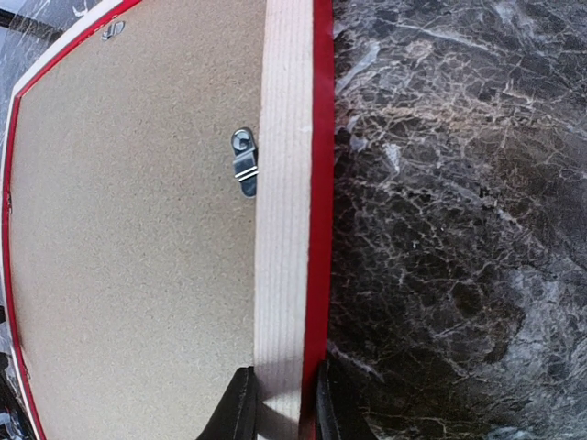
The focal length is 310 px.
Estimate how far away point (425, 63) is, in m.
0.083
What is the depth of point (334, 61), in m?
0.096
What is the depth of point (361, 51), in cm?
9.2
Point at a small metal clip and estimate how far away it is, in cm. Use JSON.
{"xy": [243, 141], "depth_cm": 10.4}
